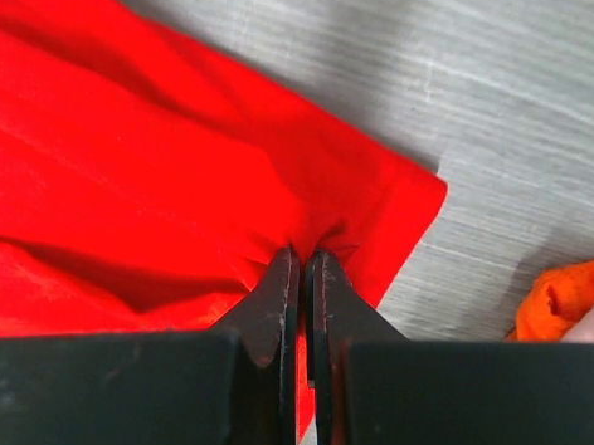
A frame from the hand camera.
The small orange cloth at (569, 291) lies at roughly 0.18 m from the camera.
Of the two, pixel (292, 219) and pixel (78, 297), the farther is pixel (78, 297).
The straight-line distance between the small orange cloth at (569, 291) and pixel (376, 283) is 0.07 m.
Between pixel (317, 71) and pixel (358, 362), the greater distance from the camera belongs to pixel (317, 71).
